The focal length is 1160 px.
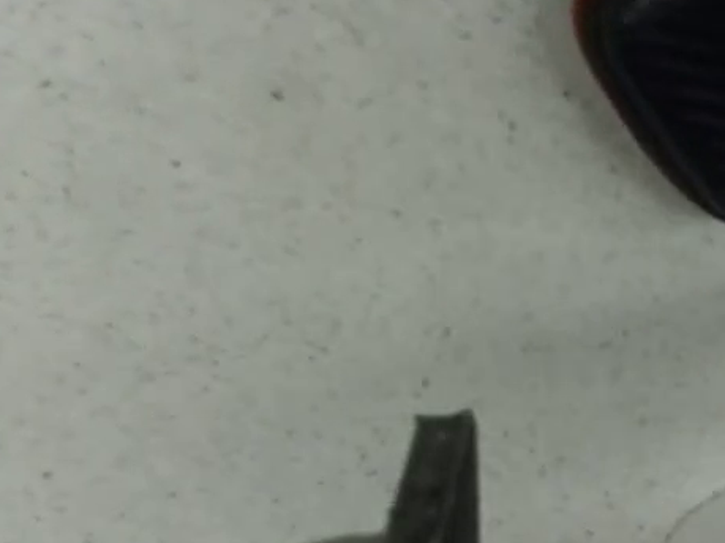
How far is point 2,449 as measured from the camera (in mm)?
315

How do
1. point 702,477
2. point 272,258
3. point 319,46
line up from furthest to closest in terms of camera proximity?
point 702,477
point 272,258
point 319,46

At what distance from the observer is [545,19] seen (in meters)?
0.25

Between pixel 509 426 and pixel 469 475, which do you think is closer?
pixel 469 475

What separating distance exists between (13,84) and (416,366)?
0.11m

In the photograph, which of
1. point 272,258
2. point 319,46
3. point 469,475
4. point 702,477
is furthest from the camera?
point 702,477

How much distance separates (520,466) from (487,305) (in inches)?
2.02

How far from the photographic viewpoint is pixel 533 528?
317 mm

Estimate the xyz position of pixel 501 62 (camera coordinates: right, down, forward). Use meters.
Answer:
(0.031, -0.046, 0.254)

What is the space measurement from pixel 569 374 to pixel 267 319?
7.6cm

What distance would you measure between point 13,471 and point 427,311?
0.12 m

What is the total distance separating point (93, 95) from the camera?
26.6 centimetres

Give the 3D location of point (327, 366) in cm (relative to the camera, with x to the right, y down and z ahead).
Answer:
(-0.8, 2.4, 29.5)

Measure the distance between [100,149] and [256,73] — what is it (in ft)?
0.13

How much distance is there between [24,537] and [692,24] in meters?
0.22

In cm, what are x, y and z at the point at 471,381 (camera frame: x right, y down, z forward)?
(2.8, 2.8, 29.4)

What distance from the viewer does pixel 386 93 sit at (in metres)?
0.26

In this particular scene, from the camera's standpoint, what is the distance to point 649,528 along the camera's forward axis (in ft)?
1.03

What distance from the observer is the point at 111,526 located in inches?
12.79

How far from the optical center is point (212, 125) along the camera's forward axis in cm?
26.7

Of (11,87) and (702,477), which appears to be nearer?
(11,87)

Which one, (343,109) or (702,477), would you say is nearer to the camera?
(343,109)

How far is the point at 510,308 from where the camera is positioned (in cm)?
28.3
